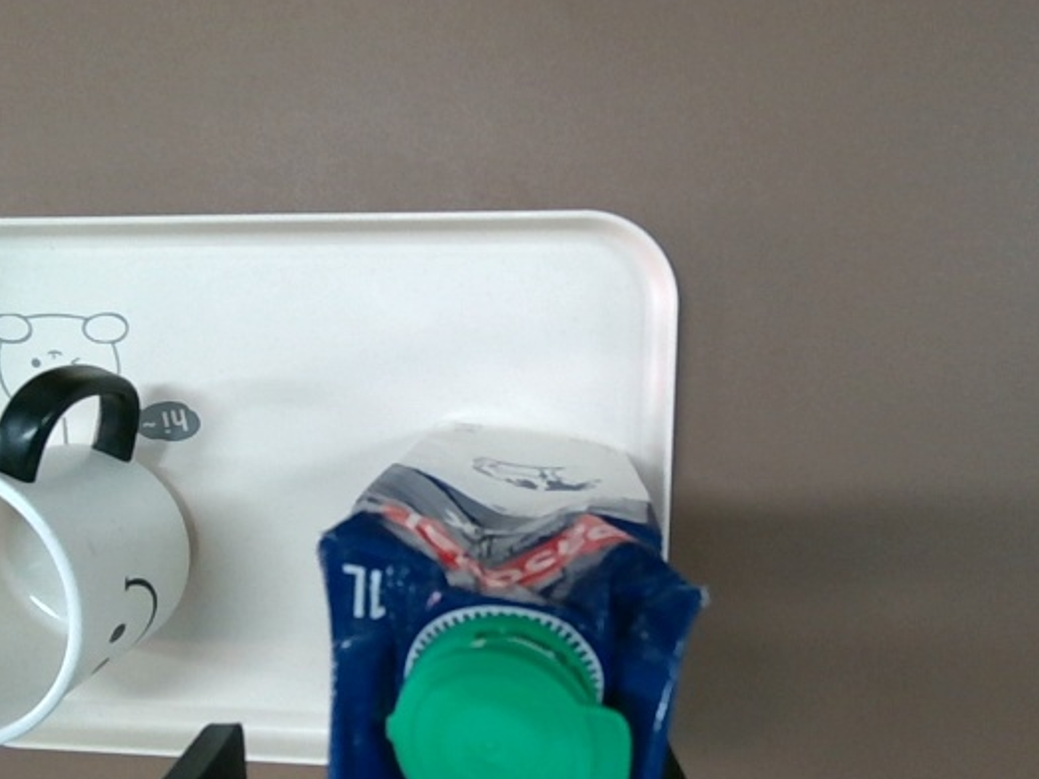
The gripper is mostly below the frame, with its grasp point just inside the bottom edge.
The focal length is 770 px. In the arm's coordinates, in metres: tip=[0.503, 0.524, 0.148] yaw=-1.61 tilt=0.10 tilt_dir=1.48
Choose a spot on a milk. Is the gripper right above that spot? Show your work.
Milk: at (505, 732)
Going straight down, the gripper lands at: (441, 757)
Error right in the image ≈ 0.019 m
Error up in the image ≈ 0.033 m
Image right, in the arm's axes = (cos(yaw), sin(yaw)) = (cos(-1.61), sin(-1.61)) = (-0.039, -0.999)
Image up, in the arm's axes = (-sin(yaw), cos(yaw)) = (0.999, -0.039)
Move = error right × image right + error up × image up = 0.019 × (-0.039, -0.999) + 0.033 × (0.999, -0.039) = (0.032, -0.020) m
Target = tip + move = (0.503, 0.524) + (0.032, -0.020) = (0.535, 0.504) m
Length of the move = √(0.032² + (-0.020)²) = 0.038 m
Lined up (within 0.02 m)? 0.038 ≥ 0.02, so no
